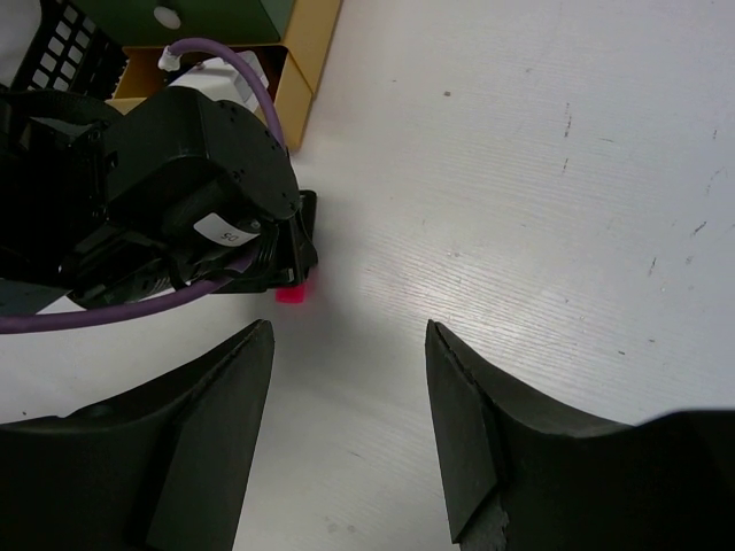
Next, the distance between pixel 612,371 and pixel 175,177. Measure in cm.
Just about 30.5 cm.
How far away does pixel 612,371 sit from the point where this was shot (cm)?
Its depth is about 31.6 cm.
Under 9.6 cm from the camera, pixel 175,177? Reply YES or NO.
NO.
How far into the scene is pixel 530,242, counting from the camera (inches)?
Roughly 14.0 in from the viewpoint.
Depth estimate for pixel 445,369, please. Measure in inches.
Depth: 4.5 in.
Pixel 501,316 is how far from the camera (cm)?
Depth: 34.7 cm.
